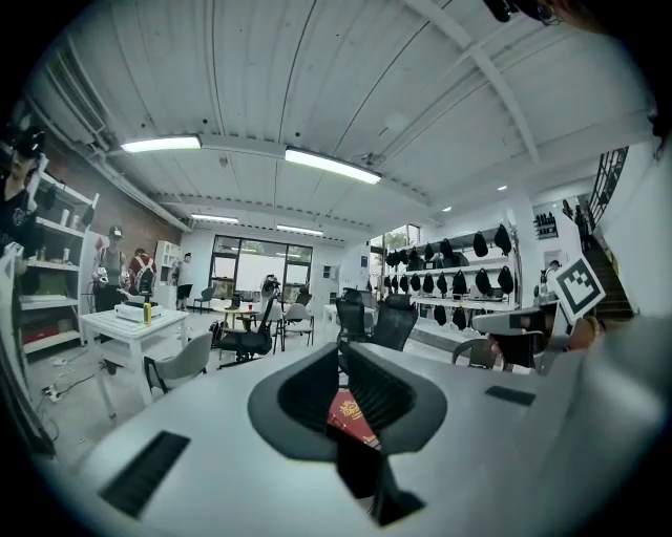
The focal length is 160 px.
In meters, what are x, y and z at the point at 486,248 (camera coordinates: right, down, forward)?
(1.547, -0.191, 1.304)

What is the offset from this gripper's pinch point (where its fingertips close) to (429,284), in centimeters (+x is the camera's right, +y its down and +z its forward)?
(119.3, 19.5, 182.0)

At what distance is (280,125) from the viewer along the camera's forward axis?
1368 millimetres

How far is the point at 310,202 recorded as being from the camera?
3221 mm

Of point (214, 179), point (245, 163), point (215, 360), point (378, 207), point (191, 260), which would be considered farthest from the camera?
point (191, 260)

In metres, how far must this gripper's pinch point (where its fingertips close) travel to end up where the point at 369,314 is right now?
2.450

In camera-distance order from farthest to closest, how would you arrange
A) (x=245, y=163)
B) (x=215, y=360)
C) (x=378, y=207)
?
(x=378, y=207) > (x=245, y=163) > (x=215, y=360)

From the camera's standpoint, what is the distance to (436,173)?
1958 millimetres

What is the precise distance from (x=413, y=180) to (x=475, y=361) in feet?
8.471

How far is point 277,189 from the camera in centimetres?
269.3

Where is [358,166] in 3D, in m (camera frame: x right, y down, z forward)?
(0.221, -1.165, 1.654)

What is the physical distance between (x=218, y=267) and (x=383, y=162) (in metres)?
4.737

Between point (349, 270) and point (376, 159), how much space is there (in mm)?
3743

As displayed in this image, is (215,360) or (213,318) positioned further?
(213,318)

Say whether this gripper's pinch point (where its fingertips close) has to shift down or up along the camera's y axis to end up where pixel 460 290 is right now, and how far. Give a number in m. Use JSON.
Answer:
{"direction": "down", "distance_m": 0.219}

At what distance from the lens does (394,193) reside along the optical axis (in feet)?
7.688

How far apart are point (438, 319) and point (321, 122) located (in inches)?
105.19

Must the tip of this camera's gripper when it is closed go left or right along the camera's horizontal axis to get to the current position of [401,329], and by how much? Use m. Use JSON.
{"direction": "right", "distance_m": 0.600}

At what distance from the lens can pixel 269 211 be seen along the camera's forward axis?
3311mm

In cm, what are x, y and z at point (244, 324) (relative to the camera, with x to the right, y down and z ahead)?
(-133.1, 81.9, 194.0)

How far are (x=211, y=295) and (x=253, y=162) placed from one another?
11.594ft

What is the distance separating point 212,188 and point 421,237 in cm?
869.1

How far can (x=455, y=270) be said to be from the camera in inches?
64.48

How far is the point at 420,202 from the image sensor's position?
247.5 centimetres

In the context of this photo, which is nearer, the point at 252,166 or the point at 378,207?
the point at 252,166

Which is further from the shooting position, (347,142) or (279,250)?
(279,250)

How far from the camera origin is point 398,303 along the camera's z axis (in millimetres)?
1620
